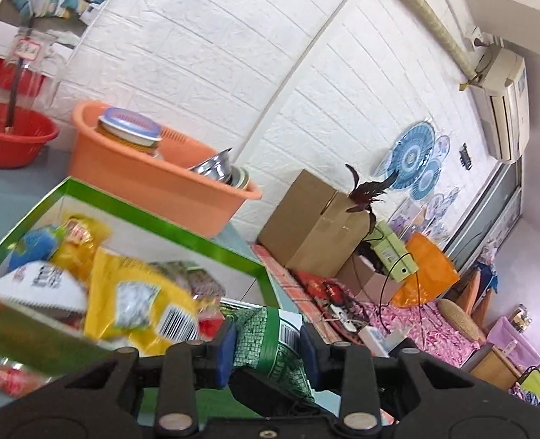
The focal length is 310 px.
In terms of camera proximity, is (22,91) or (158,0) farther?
(158,0)

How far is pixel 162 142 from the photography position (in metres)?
0.60

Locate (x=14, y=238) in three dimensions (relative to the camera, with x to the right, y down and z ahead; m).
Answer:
(-0.205, 0.008, 0.189)

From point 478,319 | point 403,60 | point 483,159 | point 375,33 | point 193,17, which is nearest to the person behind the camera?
point 193,17

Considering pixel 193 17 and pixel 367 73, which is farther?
pixel 367 73

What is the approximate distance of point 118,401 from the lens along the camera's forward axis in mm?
60

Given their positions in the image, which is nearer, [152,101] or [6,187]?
[6,187]

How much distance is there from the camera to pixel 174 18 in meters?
0.49

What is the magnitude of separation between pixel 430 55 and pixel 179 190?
3.172 feet

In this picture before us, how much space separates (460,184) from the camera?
60.23 inches

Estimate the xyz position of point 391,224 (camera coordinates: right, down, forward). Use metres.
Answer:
(0.541, 0.012, 1.321)

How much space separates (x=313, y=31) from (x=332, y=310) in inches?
27.58

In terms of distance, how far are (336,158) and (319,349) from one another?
86.8 centimetres

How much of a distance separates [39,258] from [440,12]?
1204 mm

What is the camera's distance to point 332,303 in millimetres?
816

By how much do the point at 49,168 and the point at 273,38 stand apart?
51.7cm

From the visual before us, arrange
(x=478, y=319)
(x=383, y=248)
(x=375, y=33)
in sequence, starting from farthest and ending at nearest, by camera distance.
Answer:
(x=478, y=319), (x=383, y=248), (x=375, y=33)

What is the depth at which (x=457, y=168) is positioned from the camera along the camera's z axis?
139.9 cm

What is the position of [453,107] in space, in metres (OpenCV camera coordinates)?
(0.760, -0.491, 1.093)

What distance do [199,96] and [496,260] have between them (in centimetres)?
361.0

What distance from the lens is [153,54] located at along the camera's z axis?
509mm

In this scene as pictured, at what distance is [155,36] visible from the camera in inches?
19.32

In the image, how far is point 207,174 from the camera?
434mm
